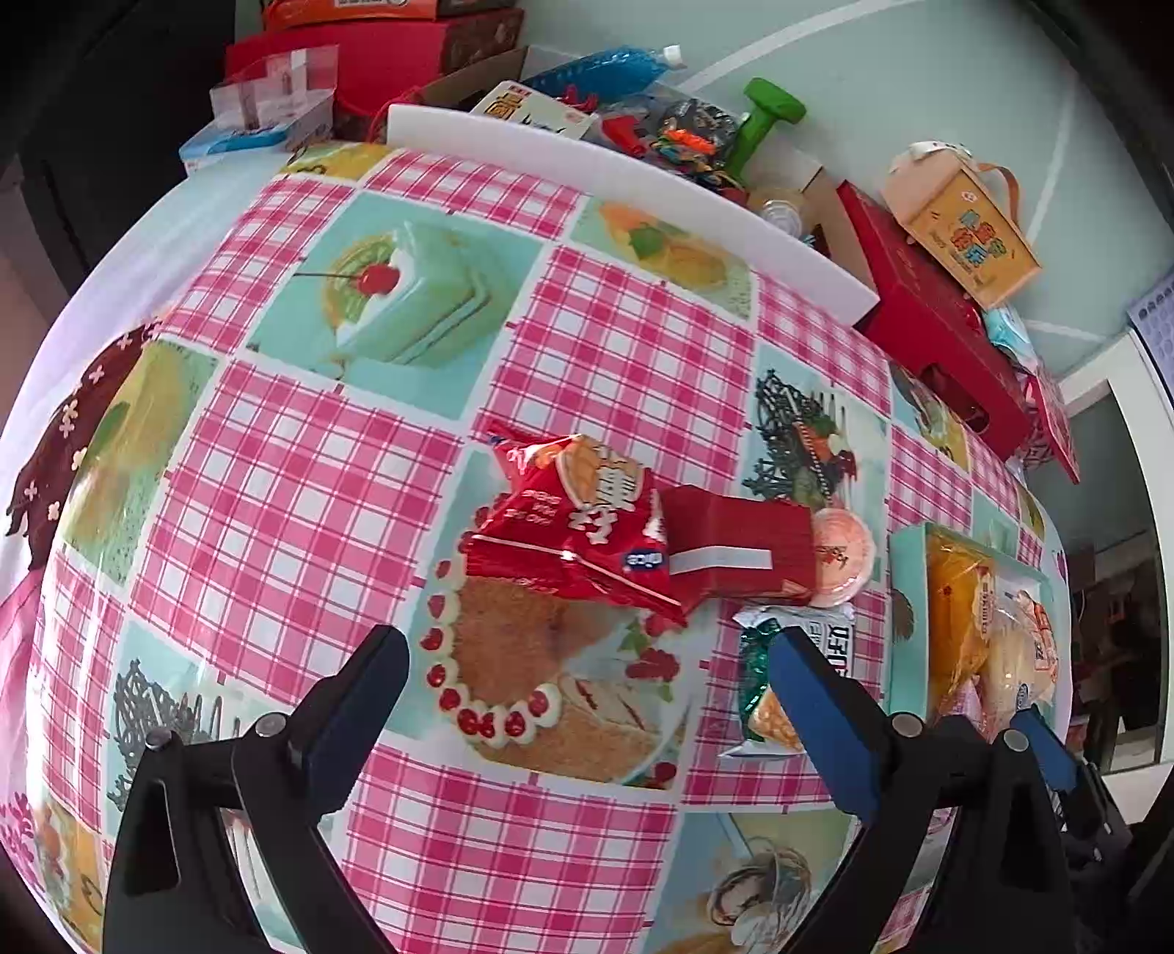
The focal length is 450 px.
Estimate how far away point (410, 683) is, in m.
0.144
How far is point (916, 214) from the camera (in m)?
0.339
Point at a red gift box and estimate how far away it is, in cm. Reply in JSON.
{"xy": [927, 326], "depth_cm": 32.7}
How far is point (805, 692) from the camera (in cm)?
8.6
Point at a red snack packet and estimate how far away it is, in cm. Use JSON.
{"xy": [580, 525], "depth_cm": 13.4}
